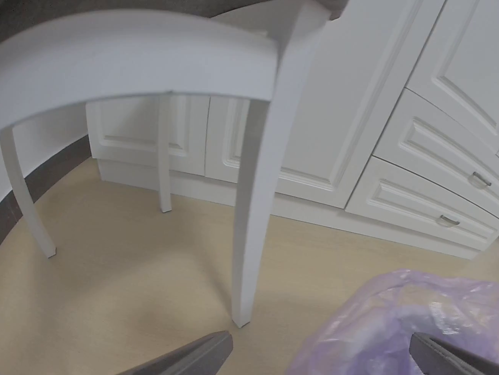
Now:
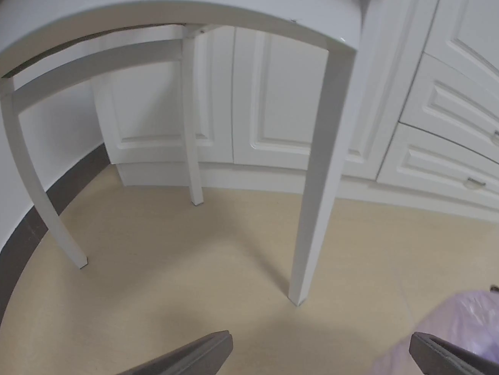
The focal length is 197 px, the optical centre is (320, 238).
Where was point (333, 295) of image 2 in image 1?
[277, 322]
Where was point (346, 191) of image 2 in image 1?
[313, 216]
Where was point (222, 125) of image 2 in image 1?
[197, 138]
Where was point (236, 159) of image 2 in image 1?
[208, 173]
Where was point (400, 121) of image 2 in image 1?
[373, 154]
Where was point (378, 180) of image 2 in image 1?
[346, 209]
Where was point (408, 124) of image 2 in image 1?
[382, 158]
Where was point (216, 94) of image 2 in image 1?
[195, 107]
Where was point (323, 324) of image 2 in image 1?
[261, 350]
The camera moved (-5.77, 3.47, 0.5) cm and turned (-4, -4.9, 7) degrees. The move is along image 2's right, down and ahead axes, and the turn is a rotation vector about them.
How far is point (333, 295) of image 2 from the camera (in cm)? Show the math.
Same point in image 1: (277, 322)
Lens distortion: too large to triangulate
Estimated depth ≈ 37.0 cm
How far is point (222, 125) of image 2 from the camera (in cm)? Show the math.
Same point in image 1: (197, 138)
Lens distortion: too large to triangulate
Estimated depth ≈ 39.9 cm
